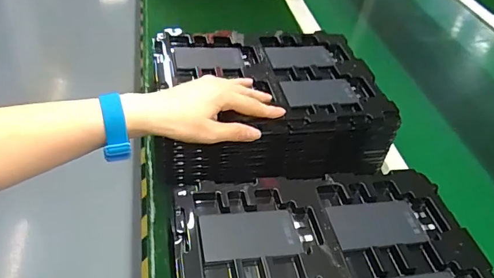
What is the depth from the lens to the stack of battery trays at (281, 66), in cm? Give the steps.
Edge pixels: (157, 142), (398, 130)
Actual size parallel to the image plane ≈ 31.7 cm
Size in pixels = √((398 - 157)² + (142 - 130)²) = 241 px
Focal length ≈ 420 px
Distance from the camera = focal length · actual size / size in pixels = 420 · 31.7 / 241 = 55.2 cm
